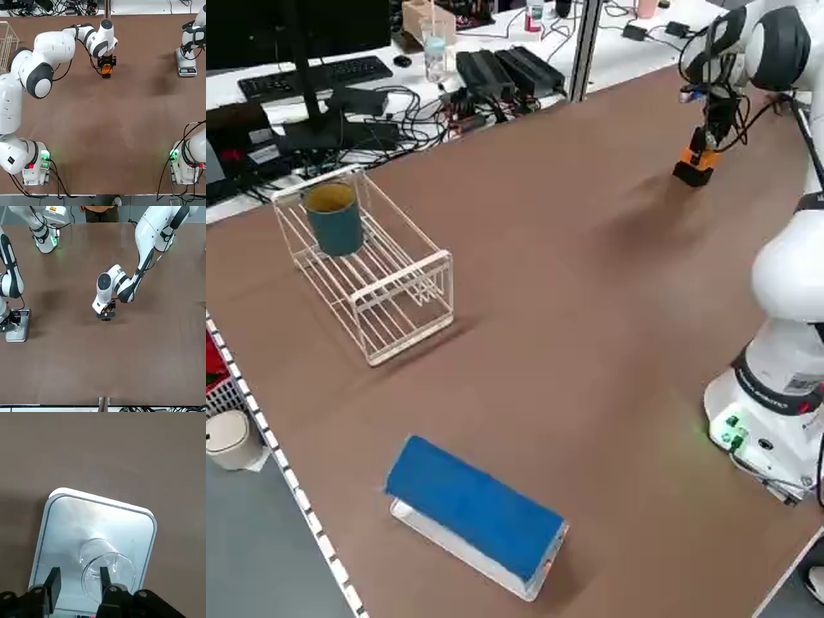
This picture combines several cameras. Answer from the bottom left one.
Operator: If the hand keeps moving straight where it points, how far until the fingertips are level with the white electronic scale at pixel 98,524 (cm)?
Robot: 4.8
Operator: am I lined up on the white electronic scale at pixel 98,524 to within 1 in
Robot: Nope.
